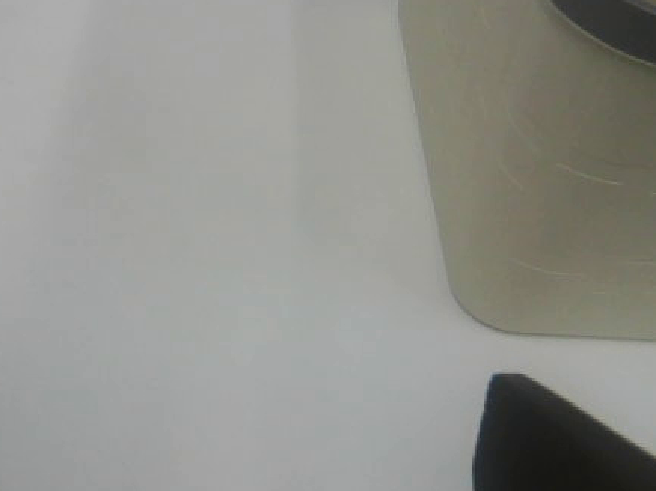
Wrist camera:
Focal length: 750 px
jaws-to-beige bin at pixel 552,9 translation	right by 122 mm; up by 50 mm; forward by 176 mm
